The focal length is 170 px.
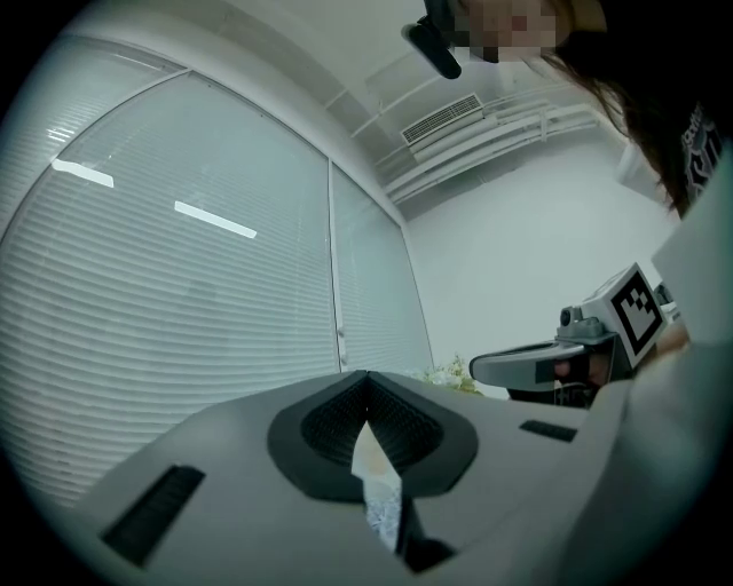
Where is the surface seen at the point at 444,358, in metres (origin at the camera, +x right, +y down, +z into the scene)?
(0.630, 0.545, 1.260)

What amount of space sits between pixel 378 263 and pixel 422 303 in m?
0.659

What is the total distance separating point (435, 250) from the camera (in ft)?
5.220

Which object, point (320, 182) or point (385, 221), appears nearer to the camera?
point (320, 182)

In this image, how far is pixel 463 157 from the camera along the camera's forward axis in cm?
137.4

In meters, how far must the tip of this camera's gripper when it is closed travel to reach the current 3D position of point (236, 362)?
0.392

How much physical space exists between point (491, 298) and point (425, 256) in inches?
28.30

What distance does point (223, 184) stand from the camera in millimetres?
392

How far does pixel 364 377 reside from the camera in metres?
0.101

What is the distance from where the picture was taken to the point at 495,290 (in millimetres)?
1183

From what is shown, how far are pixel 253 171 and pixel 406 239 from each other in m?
1.455

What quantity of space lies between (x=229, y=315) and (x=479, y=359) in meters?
0.480

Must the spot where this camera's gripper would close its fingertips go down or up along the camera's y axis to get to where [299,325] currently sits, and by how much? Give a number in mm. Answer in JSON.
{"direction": "down", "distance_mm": 54}

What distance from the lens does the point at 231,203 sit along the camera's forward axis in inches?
16.14

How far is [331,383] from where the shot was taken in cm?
8.9

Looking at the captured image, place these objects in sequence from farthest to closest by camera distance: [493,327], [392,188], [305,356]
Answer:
[392,188] > [493,327] > [305,356]

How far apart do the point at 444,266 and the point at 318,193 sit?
1.214 metres

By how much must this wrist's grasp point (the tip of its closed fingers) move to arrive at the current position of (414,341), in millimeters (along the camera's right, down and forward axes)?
(322, 297, 1030)

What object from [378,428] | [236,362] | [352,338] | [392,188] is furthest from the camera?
[392,188]

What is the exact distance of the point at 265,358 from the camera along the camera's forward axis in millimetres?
388

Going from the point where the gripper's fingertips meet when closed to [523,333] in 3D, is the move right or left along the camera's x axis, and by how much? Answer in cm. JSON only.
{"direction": "right", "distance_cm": 113.5}

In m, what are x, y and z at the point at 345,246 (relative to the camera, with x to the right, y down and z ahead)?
(-0.104, -0.223, 0.846)

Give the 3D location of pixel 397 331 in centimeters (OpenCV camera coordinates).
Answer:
(19.1, 24.3, 100.9)

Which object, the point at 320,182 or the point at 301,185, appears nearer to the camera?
the point at 301,185

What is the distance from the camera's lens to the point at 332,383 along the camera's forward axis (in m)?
0.090

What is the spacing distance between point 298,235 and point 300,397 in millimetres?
641

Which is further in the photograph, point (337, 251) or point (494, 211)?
point (494, 211)
